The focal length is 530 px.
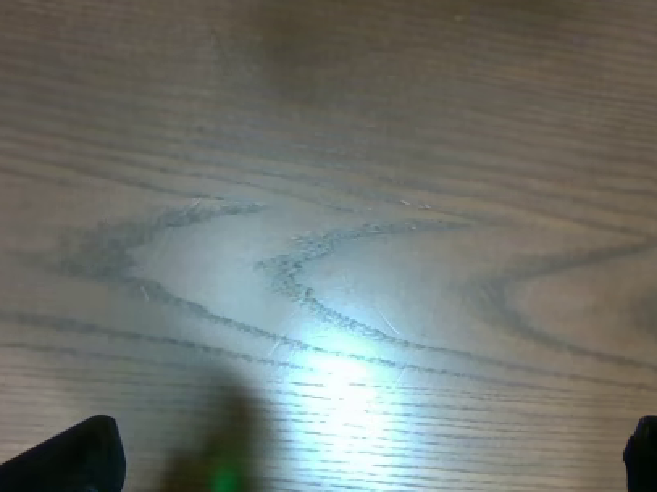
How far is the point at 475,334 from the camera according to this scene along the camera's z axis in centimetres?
28.8

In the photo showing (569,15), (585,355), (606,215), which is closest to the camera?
(569,15)

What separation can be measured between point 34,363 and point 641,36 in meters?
0.353

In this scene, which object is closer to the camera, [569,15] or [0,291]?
[569,15]

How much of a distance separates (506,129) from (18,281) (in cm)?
25.7

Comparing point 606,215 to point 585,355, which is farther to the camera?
point 585,355

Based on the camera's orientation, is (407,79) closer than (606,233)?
Yes

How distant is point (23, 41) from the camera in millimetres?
246

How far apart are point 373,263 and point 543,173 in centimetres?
10.0

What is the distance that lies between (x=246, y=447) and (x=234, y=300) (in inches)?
3.55

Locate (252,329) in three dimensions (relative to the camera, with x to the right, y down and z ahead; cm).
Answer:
(-4.0, 4.5, 28.3)

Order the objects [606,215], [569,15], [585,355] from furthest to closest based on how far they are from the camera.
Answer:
1. [585,355]
2. [606,215]
3. [569,15]

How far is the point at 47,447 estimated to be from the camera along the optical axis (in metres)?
0.084

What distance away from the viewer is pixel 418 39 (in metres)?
0.249

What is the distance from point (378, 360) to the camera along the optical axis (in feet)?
0.953

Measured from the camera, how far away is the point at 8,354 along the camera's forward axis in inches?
11.14

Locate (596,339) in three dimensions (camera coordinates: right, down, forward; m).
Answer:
(0.156, 0.055, 0.291)

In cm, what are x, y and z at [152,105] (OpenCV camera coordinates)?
(-8.2, -6.5, 25.4)

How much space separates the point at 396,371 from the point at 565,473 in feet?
0.444

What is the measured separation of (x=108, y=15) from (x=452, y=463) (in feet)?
0.983

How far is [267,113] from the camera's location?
25.6 cm

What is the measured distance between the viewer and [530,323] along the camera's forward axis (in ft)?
0.943

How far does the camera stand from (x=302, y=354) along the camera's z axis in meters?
0.288
